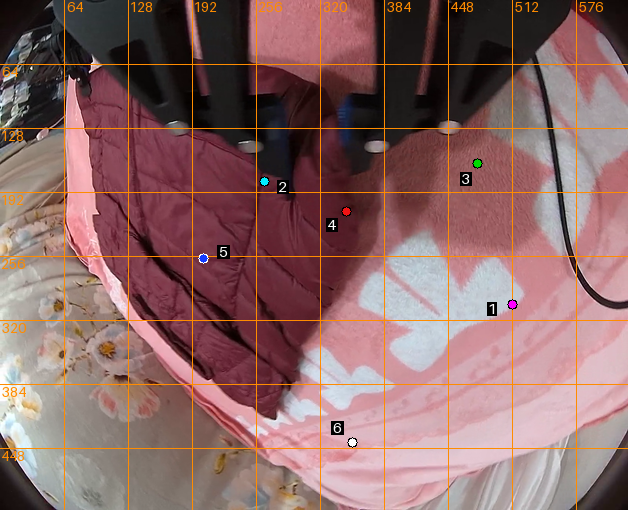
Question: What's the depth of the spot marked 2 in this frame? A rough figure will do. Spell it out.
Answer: Fourteen centimetres.

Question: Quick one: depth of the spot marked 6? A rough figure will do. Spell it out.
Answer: Thirty-three centimetres.

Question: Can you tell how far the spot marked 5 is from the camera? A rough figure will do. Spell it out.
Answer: Twenty-two centimetres.

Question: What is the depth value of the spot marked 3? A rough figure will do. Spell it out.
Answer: Ten centimetres.

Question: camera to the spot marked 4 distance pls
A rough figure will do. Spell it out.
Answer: Twelve centimetres.

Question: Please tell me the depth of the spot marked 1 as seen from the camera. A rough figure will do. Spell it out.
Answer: Twelve centimetres.

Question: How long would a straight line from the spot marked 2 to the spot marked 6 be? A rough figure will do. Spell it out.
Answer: Forty-four centimetres.

